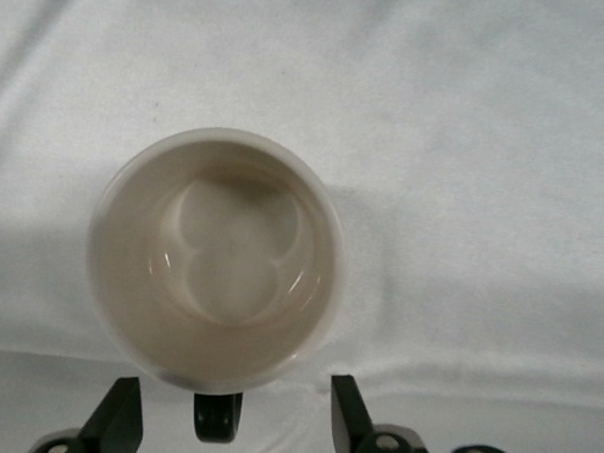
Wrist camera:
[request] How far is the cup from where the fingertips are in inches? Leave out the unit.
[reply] 3.6
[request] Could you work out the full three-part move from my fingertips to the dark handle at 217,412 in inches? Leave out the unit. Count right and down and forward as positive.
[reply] (-0.3, +0.6, +0.7)
